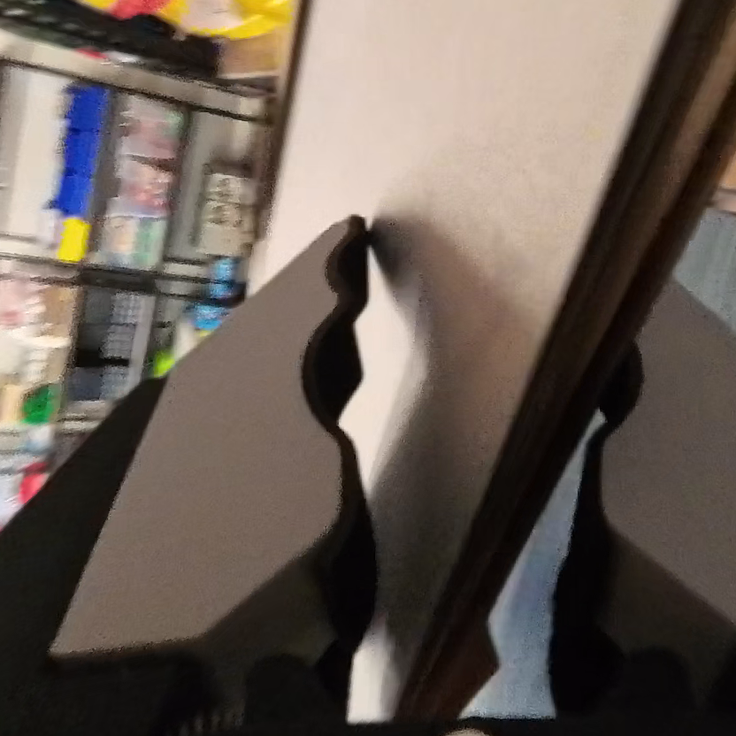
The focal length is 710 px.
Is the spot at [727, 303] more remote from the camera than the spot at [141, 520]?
yes
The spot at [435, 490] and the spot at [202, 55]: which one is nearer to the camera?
The spot at [435, 490] is nearer the lens.
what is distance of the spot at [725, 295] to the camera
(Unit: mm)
I'd estimate 1551 mm.
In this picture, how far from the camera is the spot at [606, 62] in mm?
Depth: 72 mm.
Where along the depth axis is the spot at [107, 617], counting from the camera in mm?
73 mm, roughly.
